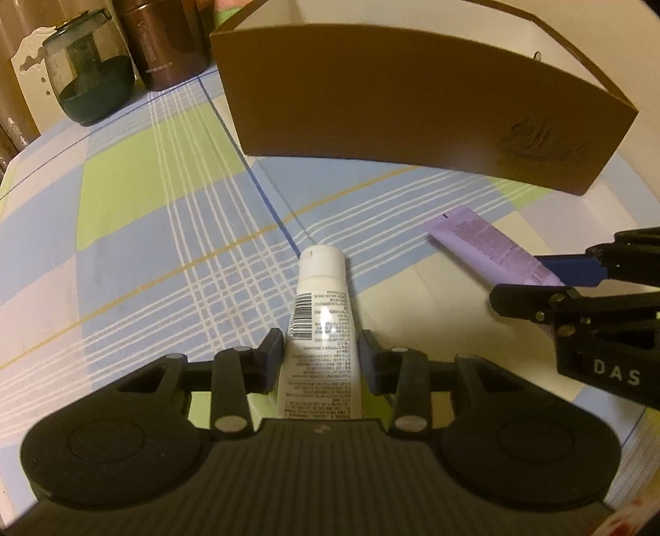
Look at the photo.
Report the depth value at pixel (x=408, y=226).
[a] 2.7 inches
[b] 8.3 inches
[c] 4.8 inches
b
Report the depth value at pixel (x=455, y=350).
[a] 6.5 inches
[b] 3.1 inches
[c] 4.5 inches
a
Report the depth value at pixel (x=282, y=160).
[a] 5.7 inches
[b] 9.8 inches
b
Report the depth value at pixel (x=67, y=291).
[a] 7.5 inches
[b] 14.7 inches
a
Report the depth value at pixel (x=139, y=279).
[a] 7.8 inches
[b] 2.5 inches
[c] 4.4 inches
a
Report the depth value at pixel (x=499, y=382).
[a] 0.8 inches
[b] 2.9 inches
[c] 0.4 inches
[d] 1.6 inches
b
